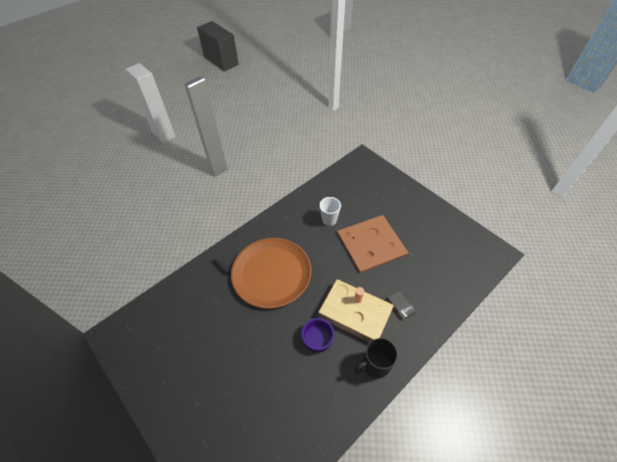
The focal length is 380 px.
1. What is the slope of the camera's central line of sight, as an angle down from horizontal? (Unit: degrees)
55°.
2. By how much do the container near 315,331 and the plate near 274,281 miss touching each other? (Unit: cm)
8 cm.
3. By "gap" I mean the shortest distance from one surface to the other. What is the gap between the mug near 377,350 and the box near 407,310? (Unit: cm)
12 cm.
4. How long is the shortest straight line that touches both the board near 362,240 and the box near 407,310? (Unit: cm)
11 cm.
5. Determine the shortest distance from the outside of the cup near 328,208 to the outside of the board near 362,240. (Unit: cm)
3 cm.
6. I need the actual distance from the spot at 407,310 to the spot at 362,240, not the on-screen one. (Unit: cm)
28 cm.
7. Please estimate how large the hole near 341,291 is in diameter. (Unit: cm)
4 cm.
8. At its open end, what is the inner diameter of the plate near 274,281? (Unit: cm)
24 cm.
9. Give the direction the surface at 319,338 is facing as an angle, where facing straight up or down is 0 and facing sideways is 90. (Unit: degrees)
0°.
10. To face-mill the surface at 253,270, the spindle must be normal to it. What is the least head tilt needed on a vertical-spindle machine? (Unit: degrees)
0°.
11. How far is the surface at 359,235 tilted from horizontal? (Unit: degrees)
1°.
